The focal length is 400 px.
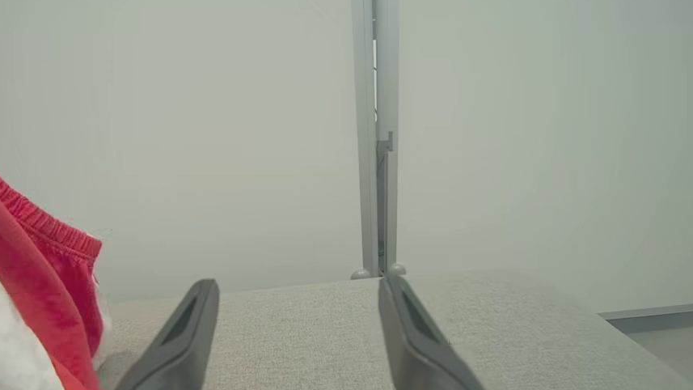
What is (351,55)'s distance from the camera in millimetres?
689

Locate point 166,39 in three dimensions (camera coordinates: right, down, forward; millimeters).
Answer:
(-284, -245, 636)

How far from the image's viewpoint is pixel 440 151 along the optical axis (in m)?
0.75

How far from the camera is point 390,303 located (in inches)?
3.74

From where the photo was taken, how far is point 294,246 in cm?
75.5

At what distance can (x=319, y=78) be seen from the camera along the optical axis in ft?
2.27

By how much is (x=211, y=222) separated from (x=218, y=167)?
0.340 feet

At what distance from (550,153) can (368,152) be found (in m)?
0.32

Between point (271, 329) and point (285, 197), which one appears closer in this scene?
point (271, 329)

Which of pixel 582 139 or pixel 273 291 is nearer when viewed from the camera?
pixel 273 291

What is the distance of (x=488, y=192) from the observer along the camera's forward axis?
2.550ft

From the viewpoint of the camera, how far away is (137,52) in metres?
0.63

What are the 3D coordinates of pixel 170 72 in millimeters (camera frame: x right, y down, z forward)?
(-286, -199, 649)

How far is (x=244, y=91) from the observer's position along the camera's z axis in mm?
675

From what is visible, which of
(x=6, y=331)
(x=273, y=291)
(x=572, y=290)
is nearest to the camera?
(x=6, y=331)

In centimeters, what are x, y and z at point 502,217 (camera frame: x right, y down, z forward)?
(29.0, 4.5, 79.5)

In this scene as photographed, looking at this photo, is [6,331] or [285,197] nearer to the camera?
[6,331]

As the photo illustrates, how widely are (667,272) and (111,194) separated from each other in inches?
42.52

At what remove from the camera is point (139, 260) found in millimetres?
713

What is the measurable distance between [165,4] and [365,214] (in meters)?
0.47

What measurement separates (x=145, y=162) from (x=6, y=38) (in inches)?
10.87

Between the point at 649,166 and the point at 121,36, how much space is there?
3.020 feet

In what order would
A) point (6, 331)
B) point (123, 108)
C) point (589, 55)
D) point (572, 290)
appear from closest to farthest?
1. point (6, 331)
2. point (123, 108)
3. point (589, 55)
4. point (572, 290)
